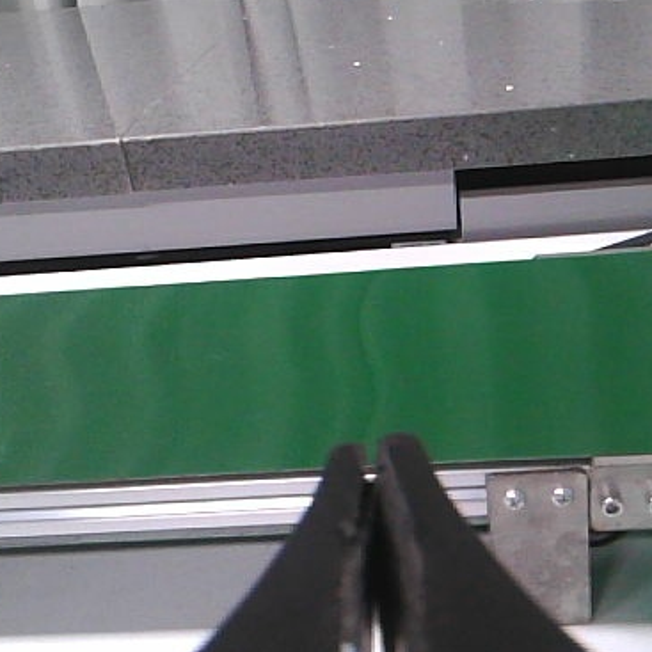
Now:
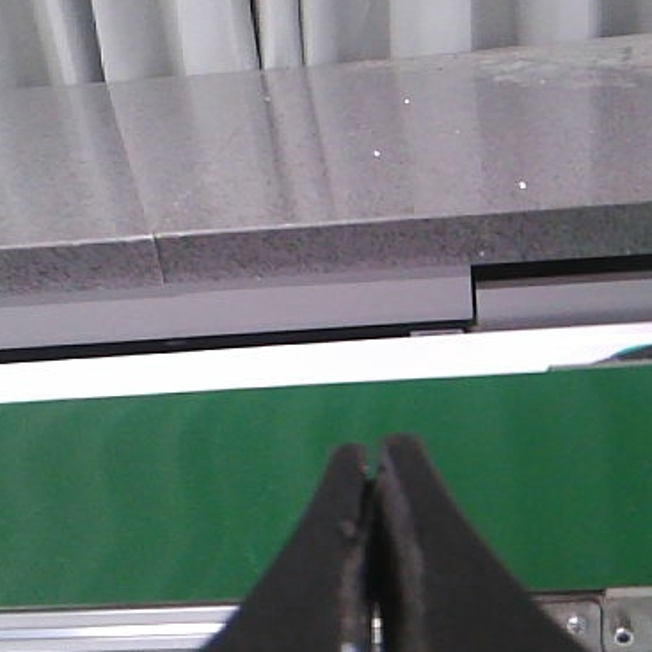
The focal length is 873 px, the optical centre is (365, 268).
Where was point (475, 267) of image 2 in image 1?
[458, 172]
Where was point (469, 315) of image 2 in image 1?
[453, 225]
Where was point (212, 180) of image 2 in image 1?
[184, 90]
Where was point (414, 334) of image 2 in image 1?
[396, 246]
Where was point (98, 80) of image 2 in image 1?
[70, 6]
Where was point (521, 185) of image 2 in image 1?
[507, 88]
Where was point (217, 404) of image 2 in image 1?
[184, 296]
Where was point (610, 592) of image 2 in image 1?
[597, 460]
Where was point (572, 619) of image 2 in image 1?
[557, 490]
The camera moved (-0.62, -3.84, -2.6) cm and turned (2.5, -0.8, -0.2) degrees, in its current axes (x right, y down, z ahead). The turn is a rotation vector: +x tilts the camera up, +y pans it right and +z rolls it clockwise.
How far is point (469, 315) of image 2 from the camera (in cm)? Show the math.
Same point in image 1: (453, 225)
Lens distortion: small
Without the rotation = (453, 225) rotated by (-2.5, 0.8, 0.2) degrees = (465, 263)
Disparity in y = 263 − 315 = -52 px
Pixels from centre = 263 − 268 = -5 px
Depth = (focal length × move down − pixels from centre × move ahead) ÷ disparity = (873 × (-3.84) − (-5) × (-2.6)) ÷ (-52) = (-3352.32 − 13) ÷ (-52) = -3365.32 ÷ (-52) = 64.7 cm
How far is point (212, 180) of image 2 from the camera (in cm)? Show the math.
Same point in image 1: (184, 90)
Lens distortion: small
Without the rotation = (184, 90) rotated by (-2.5, 0.8, 0.2) degrees = (199, 129)
Disparity in y = 129 − 180 = -51 px
Pixels from centre = 129 − 268 = -139 px
Depth = (focal length × move down − pixels from centre × move ahead) ÷ disparity = (873 × (-3.84) − (-139) × (-2.6)) ÷ (-51) = (-3352.32 − 361.4) ÷ (-51) = -3713.72 ÷ (-51) = 72.8 cm
